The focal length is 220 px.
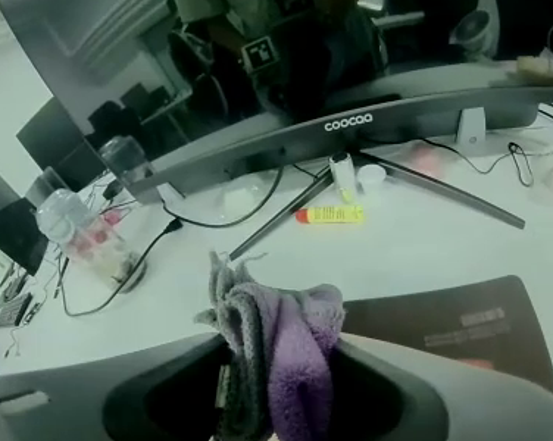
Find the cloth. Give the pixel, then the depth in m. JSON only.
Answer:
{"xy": [300, 349], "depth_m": 0.076}

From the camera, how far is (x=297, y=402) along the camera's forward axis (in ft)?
0.21

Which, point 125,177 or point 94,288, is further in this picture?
point 94,288

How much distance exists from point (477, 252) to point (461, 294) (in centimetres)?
5.0

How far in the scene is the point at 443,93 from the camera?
0.503ft

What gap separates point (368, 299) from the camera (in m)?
0.18

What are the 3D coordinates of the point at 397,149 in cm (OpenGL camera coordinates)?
(17.2, 10.1, -28.6)

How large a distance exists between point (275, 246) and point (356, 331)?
13.8 centimetres

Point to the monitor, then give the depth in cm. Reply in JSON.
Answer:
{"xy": [433, 106], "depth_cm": 16.2}

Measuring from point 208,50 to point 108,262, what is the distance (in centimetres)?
30.9

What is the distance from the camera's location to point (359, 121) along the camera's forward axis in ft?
0.61

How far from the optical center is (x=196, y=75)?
177 millimetres

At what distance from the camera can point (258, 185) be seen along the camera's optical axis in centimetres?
32.9

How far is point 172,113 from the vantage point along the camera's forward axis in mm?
207

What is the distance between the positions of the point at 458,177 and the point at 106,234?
487 millimetres

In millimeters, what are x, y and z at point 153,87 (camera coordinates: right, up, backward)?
(-123, 134, -187)

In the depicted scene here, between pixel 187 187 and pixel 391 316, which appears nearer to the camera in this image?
pixel 391 316

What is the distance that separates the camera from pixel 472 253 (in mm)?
166
